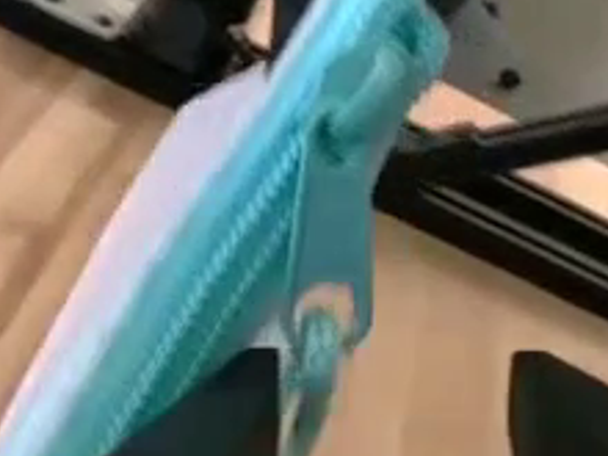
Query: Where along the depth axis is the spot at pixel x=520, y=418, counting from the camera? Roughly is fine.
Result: 10 cm
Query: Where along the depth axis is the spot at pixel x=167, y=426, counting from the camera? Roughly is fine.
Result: 8 cm
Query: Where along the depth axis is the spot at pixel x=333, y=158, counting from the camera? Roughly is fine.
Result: 10 cm
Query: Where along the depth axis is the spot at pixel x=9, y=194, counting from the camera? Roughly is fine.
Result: 42 cm
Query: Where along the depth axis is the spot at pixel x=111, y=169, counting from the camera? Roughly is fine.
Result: 46 cm
